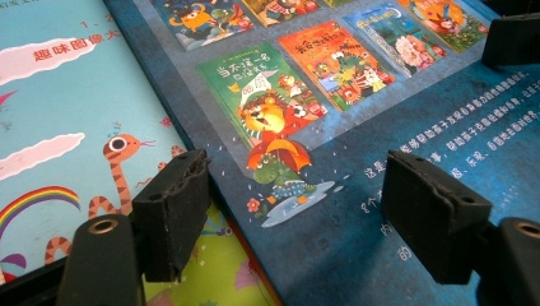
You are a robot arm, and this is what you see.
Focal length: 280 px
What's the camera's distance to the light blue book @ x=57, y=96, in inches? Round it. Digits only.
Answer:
5
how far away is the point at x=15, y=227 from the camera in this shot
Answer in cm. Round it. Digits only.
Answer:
9
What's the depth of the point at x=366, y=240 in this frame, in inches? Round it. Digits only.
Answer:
3
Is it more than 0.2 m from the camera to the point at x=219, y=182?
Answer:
No.
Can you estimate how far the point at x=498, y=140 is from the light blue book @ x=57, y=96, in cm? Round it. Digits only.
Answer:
19
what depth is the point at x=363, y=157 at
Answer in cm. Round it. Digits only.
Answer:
10
